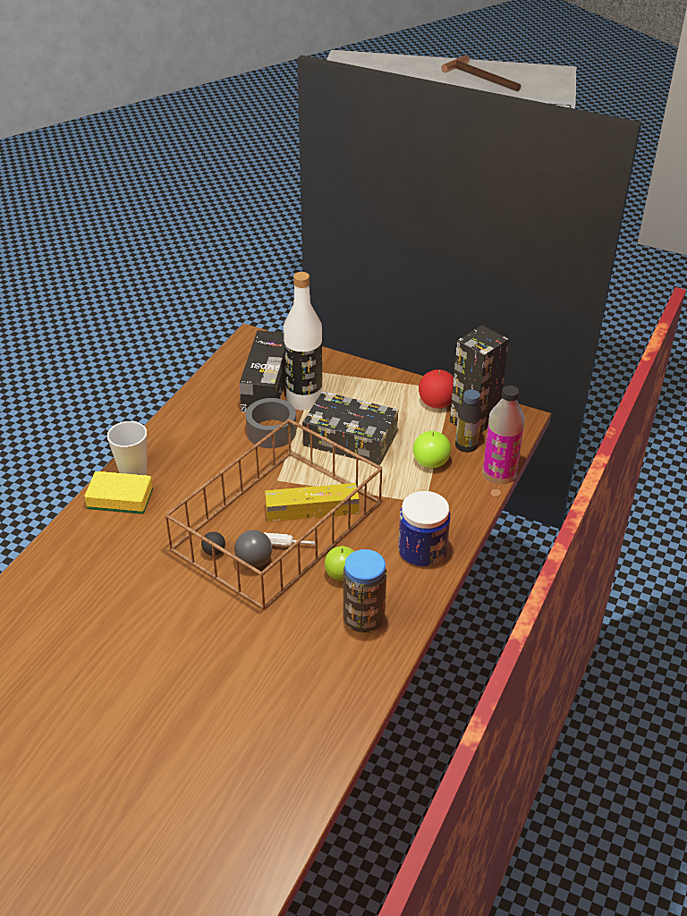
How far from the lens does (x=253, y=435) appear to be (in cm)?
216.5

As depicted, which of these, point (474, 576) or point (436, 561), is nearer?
point (436, 561)

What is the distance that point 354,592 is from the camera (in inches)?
69.20

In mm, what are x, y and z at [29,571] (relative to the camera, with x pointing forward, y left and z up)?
(1925, 553, -200)

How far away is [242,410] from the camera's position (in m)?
2.25

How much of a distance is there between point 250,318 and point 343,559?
1868mm

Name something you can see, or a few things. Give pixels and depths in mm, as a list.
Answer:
- bottle (302,348): 2156 mm

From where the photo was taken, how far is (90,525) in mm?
2010

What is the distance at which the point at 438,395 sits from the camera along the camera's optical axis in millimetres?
2218

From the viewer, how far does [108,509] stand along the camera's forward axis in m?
2.03

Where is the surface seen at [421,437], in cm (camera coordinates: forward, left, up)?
(210.1, -15.1, 3.9)

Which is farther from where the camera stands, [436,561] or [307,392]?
[307,392]

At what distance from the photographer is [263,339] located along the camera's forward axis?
2.32 m

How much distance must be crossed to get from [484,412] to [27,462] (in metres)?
1.48

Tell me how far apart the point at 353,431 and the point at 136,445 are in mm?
415

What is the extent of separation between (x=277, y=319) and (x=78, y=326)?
0.65 metres

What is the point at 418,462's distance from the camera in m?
2.12

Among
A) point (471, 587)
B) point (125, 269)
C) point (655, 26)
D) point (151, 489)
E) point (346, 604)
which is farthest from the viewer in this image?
point (655, 26)
